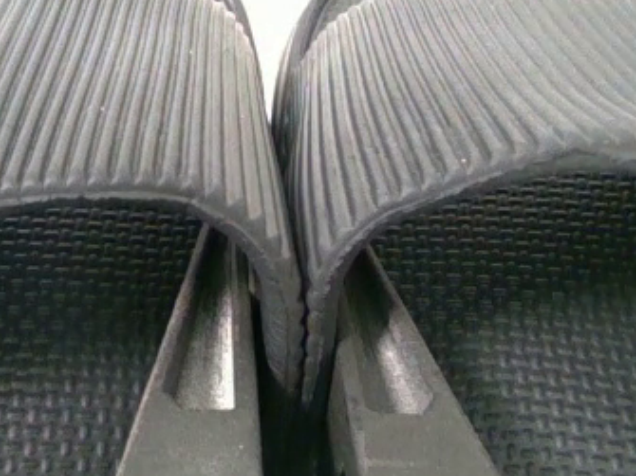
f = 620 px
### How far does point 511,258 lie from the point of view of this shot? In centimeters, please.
12.7 cm

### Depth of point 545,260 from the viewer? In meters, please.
0.128 m

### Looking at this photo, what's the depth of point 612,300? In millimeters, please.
124 mm

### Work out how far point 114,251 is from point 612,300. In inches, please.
3.7 in

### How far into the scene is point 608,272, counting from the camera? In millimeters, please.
128 mm

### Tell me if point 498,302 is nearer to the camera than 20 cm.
Yes

